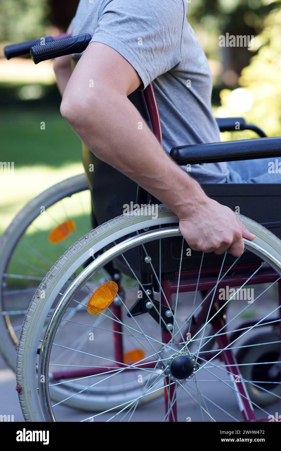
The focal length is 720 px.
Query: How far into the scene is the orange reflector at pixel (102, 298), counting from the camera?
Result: Around 1.40 m
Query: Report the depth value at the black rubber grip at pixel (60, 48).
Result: Around 1.35 m
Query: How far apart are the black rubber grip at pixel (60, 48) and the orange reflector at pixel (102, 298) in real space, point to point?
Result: Around 0.48 m
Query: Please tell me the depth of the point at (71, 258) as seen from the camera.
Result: Around 1.35 m
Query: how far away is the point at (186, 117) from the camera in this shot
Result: Around 1.49 m
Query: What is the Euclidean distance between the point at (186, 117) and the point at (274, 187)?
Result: Around 0.23 m
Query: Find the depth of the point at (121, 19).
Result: Around 1.27 m
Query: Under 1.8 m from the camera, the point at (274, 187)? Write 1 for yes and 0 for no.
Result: 1
